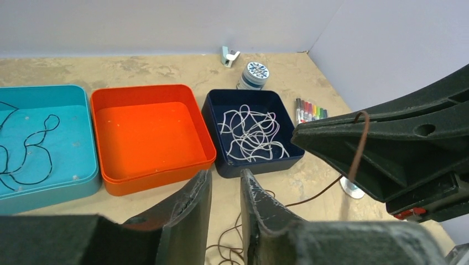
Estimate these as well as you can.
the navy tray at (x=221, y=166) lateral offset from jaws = Left 0.023 m.
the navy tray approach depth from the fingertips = 0.178 m.
